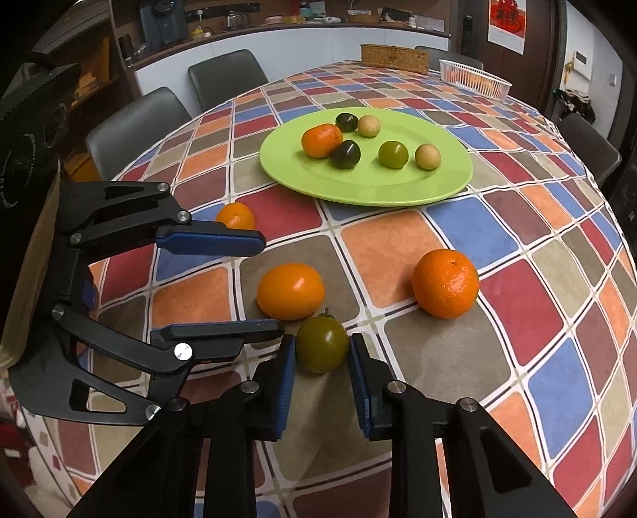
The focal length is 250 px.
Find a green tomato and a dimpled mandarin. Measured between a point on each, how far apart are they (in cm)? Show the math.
Green tomato: at (321, 344), depth: about 10.5 cm
Dimpled mandarin: at (445, 283), depth: about 11.4 cm
Gap in the image plane: about 6.8 cm
Depth gap = 11.4 - 10.5 = 0.9 cm
Straight-line distance = sqrt(gap in the image plane^2 + depth gap^2) = sqrt(6.8^2 + 0.9^2) = 6.9 cm
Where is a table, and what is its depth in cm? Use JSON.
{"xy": [517, 287], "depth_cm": 13.9}
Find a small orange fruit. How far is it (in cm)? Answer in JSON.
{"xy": [235, 216], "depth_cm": 16.0}
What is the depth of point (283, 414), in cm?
7.5
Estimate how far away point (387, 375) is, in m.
0.086
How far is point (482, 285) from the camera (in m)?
0.143
